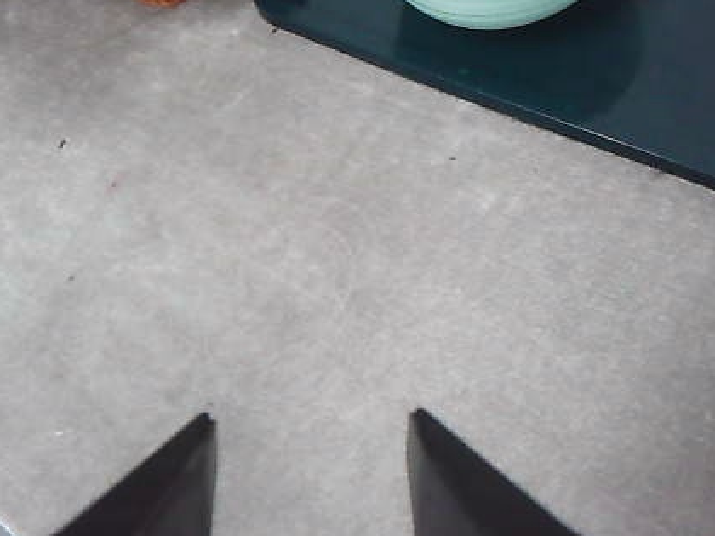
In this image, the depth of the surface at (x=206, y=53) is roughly 38.2 centimetres.
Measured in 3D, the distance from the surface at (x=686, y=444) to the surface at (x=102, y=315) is 23.7 centimetres.
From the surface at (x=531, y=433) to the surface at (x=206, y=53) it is 24.0 centimetres.
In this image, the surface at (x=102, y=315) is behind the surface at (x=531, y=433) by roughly 5.8 centimetres.
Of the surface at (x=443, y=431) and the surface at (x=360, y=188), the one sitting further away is the surface at (x=360, y=188).
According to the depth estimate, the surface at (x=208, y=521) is 11.5 centimetres from the camera.
